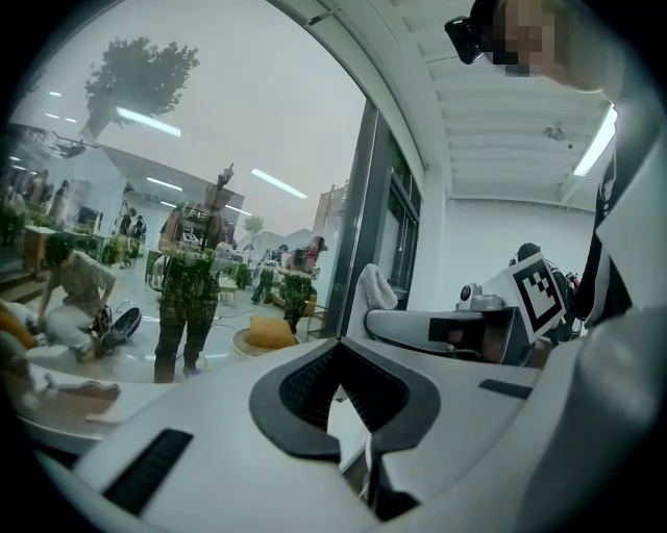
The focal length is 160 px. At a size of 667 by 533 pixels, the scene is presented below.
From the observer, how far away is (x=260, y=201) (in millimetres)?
650

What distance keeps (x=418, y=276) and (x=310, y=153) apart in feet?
4.719

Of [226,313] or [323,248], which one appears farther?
[323,248]

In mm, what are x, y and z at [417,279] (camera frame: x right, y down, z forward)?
(840, 167, 1493)

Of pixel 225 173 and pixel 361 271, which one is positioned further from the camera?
pixel 361 271

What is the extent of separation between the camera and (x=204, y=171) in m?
0.462

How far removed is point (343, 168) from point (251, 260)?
2.644 ft

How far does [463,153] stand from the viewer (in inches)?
54.13

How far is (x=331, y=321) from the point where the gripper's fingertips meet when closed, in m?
0.797

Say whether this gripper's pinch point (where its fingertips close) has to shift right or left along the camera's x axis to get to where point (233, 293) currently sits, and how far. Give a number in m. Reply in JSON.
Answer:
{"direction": "left", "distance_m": 0.434}

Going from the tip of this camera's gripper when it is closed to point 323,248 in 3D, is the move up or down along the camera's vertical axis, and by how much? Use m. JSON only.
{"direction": "up", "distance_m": 0.139}

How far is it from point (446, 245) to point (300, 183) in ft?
7.812

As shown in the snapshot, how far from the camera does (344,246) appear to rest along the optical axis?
90.8cm

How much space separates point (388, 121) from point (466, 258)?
221.7 centimetres

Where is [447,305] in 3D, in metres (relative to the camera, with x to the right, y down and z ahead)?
(1.700, 0.642, 2.039)

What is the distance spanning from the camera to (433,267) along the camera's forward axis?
142.1cm

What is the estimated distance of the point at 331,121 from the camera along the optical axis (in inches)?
32.30

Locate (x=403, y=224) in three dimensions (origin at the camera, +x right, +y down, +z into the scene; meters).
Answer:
(0.626, -0.355, 1.342)

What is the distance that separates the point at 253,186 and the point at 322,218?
39.8cm

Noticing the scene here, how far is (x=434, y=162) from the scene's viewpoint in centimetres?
145.3

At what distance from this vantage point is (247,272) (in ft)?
2.084

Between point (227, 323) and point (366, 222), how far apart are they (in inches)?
33.14

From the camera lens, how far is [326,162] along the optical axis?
859mm

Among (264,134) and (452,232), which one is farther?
(452,232)

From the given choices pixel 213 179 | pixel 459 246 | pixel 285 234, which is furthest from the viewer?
pixel 459 246

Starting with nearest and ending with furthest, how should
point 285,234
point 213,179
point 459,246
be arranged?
point 213,179 → point 285,234 → point 459,246

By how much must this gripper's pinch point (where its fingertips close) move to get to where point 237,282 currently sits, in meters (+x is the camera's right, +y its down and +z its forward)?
(-0.425, 0.030, 0.495)
